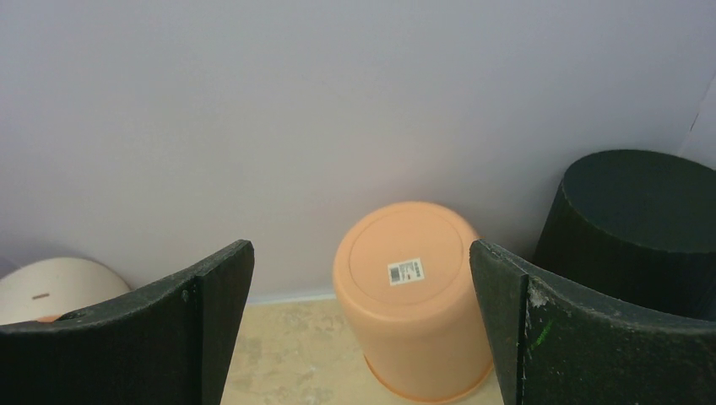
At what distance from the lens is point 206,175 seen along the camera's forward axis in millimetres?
562

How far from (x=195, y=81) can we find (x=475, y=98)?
1.156 feet

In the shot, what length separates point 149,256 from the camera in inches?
28.08

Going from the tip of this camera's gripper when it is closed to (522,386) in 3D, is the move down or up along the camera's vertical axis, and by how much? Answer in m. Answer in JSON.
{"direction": "down", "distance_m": 0.035}

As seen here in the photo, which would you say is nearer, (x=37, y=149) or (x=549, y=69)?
(x=549, y=69)

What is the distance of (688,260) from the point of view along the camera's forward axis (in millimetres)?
353

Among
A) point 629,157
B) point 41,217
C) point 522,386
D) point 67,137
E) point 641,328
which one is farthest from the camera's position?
point 41,217

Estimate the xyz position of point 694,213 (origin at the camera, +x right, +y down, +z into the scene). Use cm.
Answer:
(35.1, 0.6, 38.3)

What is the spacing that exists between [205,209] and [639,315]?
0.631 metres

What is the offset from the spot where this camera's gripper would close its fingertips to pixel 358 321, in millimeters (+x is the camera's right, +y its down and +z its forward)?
(-6, 123, 295)

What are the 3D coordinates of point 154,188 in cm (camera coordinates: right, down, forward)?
(-34.3, -3.1, 58.9)

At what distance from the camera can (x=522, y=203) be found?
571mm

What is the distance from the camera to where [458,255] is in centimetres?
44.9

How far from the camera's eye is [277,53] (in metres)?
0.425

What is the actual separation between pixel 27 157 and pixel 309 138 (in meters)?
0.454

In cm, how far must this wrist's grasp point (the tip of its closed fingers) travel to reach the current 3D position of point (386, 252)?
33.5

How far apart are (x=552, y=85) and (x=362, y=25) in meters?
0.237

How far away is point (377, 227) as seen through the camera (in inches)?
20.23

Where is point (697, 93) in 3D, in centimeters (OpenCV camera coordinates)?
(39.9, -13.7, 43.1)

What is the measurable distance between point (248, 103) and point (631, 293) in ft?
1.665

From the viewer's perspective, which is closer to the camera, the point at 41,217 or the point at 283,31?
the point at 283,31

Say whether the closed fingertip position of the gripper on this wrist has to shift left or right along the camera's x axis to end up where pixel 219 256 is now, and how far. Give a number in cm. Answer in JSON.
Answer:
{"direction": "left", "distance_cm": 4.7}

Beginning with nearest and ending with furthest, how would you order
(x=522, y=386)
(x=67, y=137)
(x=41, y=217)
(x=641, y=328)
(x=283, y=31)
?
(x=641, y=328) → (x=522, y=386) → (x=283, y=31) → (x=67, y=137) → (x=41, y=217)

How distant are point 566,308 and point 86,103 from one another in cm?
61.0

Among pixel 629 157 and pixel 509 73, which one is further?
pixel 629 157

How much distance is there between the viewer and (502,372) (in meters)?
0.118

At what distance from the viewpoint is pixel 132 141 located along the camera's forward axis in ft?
1.731
